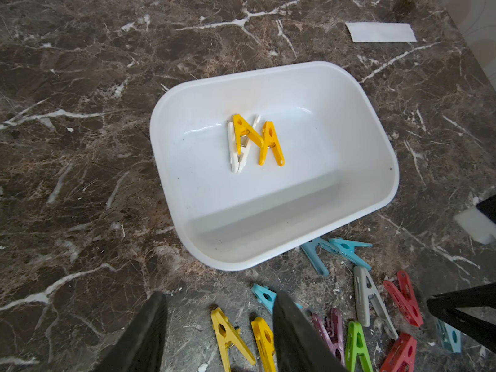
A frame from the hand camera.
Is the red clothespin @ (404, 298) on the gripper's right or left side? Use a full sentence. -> Measured against the claw, the red clothespin @ (404, 298) lies right.
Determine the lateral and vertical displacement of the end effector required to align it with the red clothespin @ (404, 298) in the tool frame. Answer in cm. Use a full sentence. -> Aligning the claw with the red clothespin @ (404, 298) in the gripper's own frame takes 22.0 cm to the right and 13.4 cm down.
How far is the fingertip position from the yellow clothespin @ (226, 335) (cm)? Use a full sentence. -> Right now, the yellow clothespin @ (226, 335) is 12.9 cm from the gripper tips.
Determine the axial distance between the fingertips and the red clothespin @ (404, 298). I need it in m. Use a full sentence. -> For the fingertips to be even with the red clothespin @ (404, 298), the arm must advance 0.100 m.
